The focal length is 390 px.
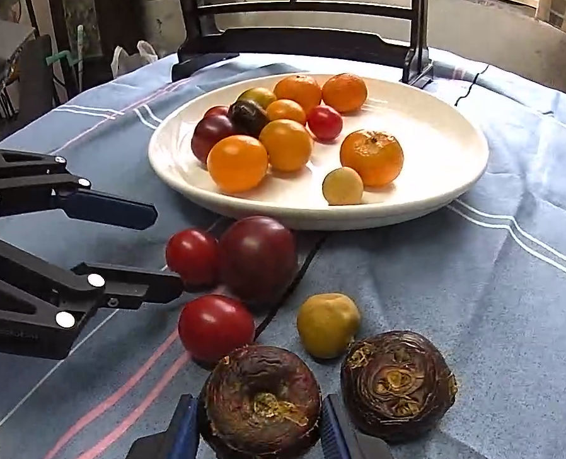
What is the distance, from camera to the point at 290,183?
0.877 feet

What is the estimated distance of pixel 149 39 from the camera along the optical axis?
1560mm

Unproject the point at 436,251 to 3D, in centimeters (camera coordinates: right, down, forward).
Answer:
(8.9, 1.0, 21.4)

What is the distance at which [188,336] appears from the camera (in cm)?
15.6

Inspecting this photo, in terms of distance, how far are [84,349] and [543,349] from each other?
233mm

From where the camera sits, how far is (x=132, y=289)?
162 mm

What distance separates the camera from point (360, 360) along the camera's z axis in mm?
139

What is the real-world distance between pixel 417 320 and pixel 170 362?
12.0 cm

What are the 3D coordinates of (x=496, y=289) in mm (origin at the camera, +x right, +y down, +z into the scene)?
(118, 28, 189)

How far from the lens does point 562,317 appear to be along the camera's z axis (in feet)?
0.56

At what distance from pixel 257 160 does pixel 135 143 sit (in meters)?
0.18

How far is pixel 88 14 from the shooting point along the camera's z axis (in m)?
1.40

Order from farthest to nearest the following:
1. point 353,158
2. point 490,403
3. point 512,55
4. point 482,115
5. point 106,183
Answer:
point 512,55 → point 482,115 → point 106,183 → point 353,158 → point 490,403

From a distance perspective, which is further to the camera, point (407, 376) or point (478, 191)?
point (478, 191)

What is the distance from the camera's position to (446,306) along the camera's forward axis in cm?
18.2

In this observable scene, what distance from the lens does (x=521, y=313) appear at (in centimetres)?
17.5

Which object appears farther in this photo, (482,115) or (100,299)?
(482,115)

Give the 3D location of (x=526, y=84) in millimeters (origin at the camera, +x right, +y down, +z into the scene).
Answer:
(390, -257, 510)

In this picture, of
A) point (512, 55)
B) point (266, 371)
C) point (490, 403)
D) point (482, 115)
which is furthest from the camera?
point (512, 55)

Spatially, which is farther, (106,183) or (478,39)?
(478,39)

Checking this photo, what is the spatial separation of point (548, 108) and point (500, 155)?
0.24m

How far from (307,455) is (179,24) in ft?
5.62

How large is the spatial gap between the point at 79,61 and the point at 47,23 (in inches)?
16.96
